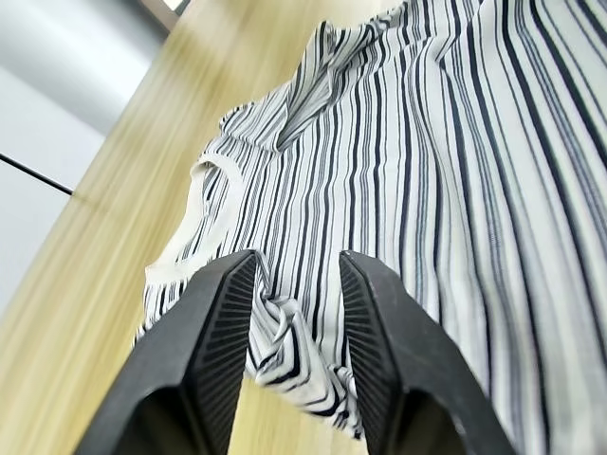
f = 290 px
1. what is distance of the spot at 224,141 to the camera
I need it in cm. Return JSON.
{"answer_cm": 32.9}
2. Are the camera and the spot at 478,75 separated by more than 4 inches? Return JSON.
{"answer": true}
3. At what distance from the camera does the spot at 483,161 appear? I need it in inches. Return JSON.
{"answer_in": 6.1}
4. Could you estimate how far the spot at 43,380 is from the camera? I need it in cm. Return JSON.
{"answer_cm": 35.0}
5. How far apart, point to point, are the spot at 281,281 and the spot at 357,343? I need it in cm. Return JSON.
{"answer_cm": 11.7}
